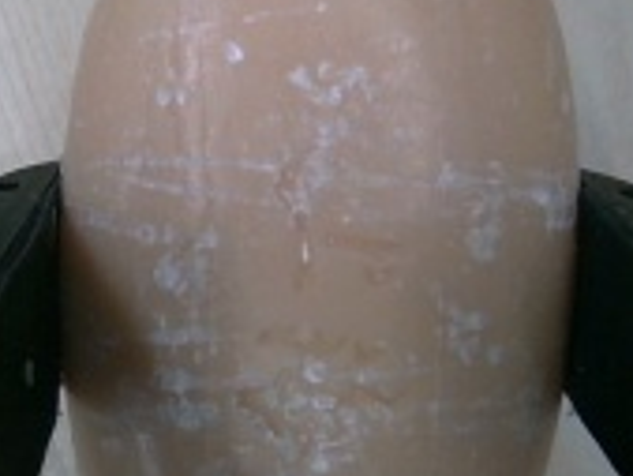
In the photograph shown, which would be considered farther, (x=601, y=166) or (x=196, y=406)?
(x=601, y=166)

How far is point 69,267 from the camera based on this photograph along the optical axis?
83mm

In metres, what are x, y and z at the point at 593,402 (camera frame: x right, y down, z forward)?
(0.028, 0.017, 0.090)

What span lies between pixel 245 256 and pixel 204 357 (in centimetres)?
1.0

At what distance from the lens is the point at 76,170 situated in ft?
0.261

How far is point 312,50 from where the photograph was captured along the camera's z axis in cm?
7.3

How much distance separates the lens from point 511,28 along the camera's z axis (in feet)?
0.258

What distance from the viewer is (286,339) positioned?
0.075 metres

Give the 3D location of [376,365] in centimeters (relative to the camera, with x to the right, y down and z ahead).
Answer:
(0.5, 1.1, 7.6)

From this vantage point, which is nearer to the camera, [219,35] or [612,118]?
[219,35]

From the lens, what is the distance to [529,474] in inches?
3.45

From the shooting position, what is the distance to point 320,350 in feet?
0.247

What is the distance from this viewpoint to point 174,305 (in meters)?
0.076

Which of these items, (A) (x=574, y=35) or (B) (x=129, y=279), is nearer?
(B) (x=129, y=279)

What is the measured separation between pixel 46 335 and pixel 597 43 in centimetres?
11.2

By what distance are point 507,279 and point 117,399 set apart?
0.039 metres

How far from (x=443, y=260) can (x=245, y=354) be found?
0.020 meters

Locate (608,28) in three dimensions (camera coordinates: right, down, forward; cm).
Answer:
(5.2, -3.8, 14.9)

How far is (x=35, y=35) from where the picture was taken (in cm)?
14.0

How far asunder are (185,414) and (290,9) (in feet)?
0.127
